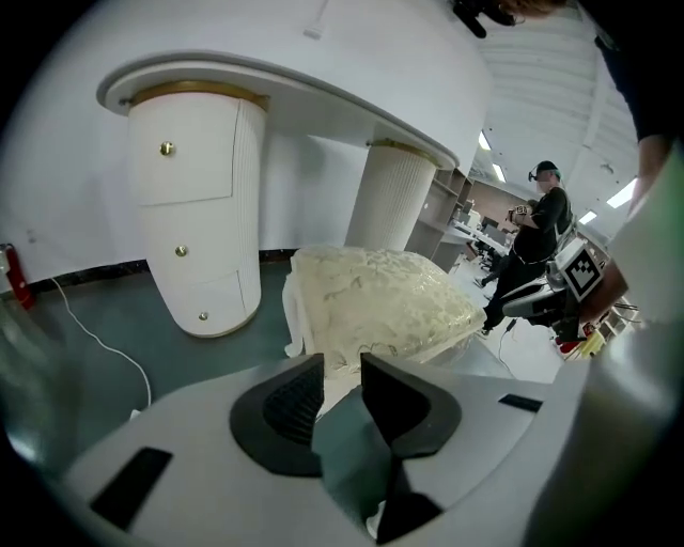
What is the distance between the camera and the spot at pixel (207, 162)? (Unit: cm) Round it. approx. 23 centimeters
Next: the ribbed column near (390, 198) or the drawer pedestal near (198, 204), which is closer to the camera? the drawer pedestal
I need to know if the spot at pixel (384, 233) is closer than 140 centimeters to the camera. yep
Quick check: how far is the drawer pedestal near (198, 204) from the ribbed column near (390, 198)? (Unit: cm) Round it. approx. 56 centimeters
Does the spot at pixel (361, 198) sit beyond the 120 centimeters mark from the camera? nope
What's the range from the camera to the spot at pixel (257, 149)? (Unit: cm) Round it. approx. 32 centimeters
